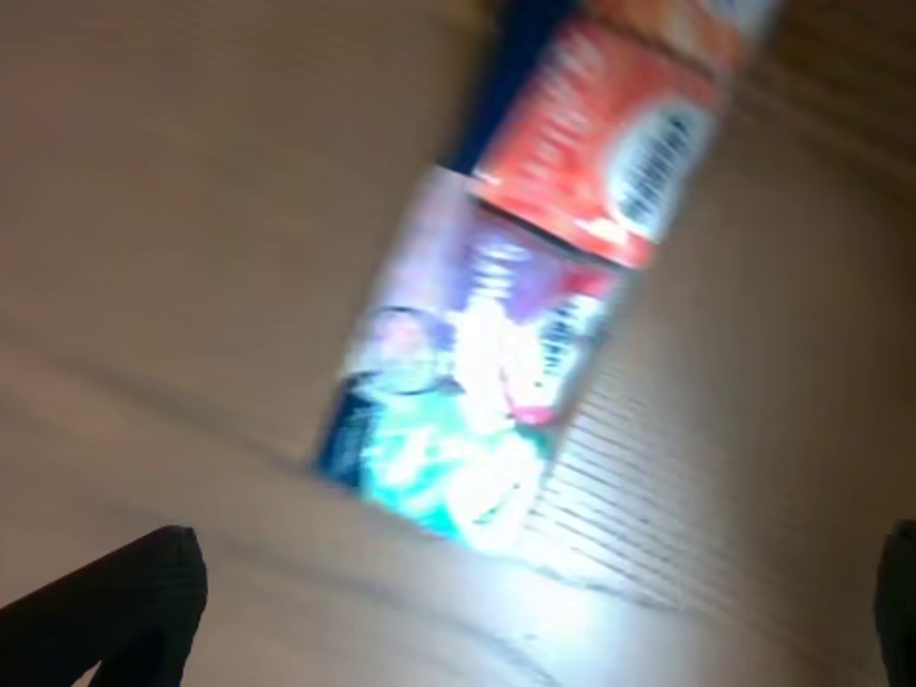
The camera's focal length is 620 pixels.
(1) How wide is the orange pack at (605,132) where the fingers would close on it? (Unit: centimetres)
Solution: 4.6 centimetres
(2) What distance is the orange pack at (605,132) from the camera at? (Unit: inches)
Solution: 6.1 inches
